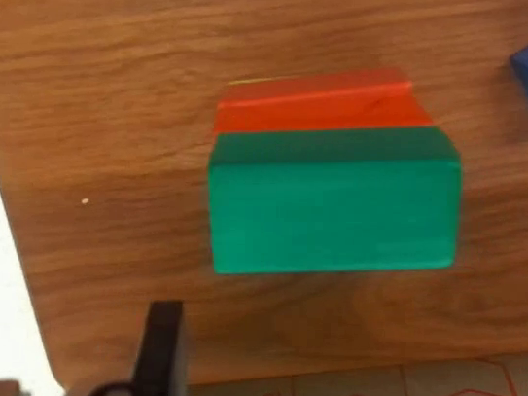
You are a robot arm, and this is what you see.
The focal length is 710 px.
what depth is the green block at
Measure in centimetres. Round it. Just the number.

17

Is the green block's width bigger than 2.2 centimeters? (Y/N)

Y.

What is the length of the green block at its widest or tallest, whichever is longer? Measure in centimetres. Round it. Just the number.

6

